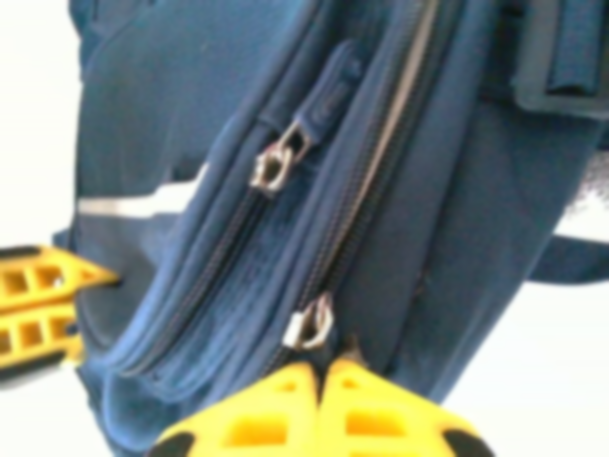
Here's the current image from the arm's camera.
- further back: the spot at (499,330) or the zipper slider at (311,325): The spot at (499,330)
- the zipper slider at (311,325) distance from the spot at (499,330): 127 millimetres
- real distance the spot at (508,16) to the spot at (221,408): 116 millimetres
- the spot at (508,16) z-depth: 103 millimetres
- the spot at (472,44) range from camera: 97 millimetres
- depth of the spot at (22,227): 490 millimetres
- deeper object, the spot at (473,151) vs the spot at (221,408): The spot at (473,151)
